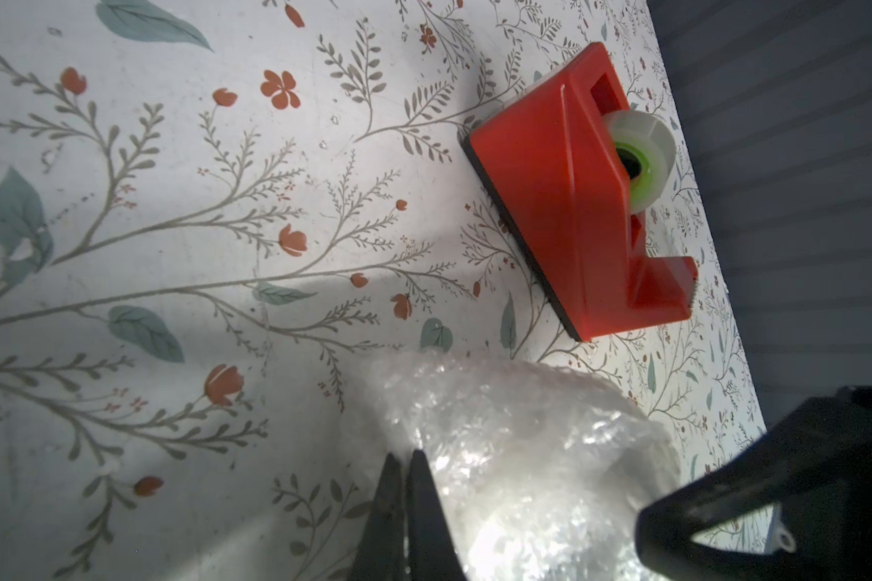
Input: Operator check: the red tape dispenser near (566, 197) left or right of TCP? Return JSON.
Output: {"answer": "right"}
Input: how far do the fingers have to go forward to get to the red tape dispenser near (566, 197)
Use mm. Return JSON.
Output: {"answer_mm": 118}
